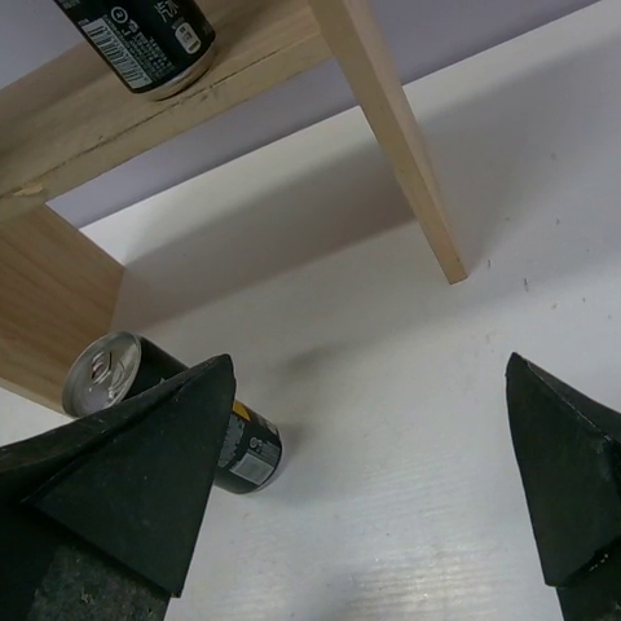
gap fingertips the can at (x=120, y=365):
18.4 centimeters
